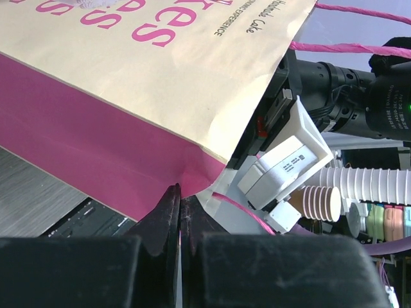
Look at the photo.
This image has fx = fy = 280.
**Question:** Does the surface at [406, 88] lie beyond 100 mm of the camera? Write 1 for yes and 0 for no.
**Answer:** 1

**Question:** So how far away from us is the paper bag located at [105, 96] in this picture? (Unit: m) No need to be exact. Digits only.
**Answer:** 0.12

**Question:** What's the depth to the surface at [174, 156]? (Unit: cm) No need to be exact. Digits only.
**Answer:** 12

